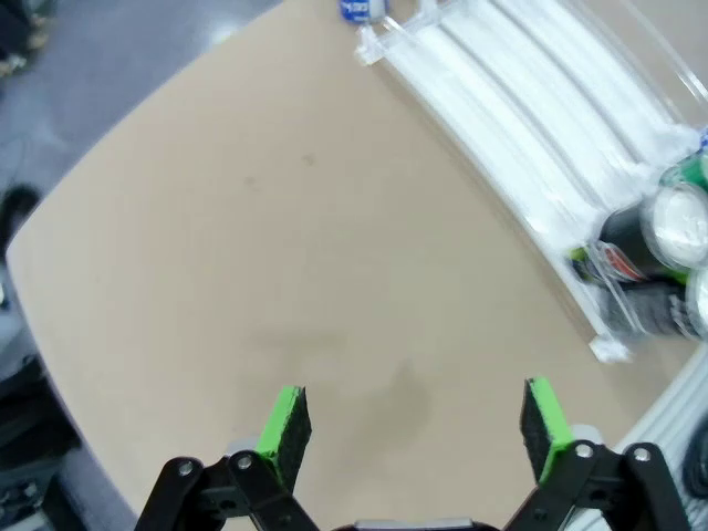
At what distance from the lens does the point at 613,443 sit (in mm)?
312

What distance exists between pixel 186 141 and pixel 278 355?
0.227 metres

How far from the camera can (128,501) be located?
13.11 inches

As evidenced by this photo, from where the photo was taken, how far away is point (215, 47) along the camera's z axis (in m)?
0.371

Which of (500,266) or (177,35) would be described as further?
(177,35)

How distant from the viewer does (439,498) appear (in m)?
0.319

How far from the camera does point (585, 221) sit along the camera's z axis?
1.046 ft

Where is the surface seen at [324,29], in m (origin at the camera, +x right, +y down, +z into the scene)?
(-0.029, -0.249, 0.362)

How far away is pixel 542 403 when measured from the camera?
0.113 metres

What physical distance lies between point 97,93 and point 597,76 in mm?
1804

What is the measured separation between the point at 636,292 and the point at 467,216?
15.6cm

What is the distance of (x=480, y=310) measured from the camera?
32.9cm

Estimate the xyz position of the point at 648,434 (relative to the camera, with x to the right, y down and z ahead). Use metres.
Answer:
(0.302, 0.167, 0.305)

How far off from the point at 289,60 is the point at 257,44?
0.045 metres

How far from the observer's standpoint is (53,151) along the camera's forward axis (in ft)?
4.467

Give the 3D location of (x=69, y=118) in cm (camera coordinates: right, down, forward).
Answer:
(-125.8, -67.2, 137.2)

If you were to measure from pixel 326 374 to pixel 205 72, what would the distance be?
32.8 cm

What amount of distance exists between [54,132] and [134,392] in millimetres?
1697

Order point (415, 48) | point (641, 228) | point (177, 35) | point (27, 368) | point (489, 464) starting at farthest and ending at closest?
point (177, 35) → point (27, 368) → point (415, 48) → point (489, 464) → point (641, 228)

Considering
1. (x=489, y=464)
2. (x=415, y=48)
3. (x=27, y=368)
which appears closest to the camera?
(x=489, y=464)

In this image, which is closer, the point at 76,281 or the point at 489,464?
the point at 489,464

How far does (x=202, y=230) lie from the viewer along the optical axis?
13.85 inches

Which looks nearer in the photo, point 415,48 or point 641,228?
point 641,228
